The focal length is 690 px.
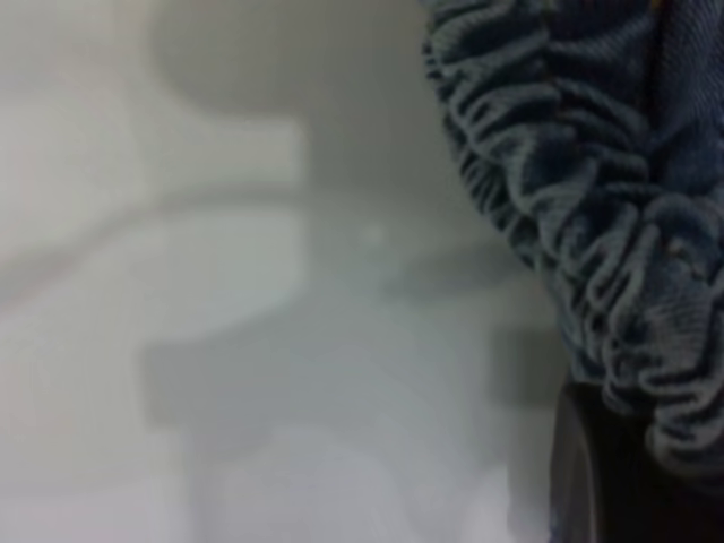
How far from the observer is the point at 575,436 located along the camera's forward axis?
0.11m

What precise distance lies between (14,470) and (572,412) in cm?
12.2

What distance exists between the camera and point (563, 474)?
12.3 centimetres

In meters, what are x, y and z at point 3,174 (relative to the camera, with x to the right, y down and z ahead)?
(-0.077, -0.022, 0.148)

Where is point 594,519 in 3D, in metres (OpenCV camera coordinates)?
(0.029, 0.031, 0.089)

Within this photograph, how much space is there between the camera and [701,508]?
0.314 feet

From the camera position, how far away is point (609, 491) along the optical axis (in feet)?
0.31

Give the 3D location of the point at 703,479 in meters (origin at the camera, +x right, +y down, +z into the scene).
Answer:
(0.047, 0.028, 0.098)

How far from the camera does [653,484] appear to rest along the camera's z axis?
3.85 inches

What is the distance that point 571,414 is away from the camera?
0.392 feet

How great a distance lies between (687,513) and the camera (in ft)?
0.31

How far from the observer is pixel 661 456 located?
0.345 feet

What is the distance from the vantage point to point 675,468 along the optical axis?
10.3 cm
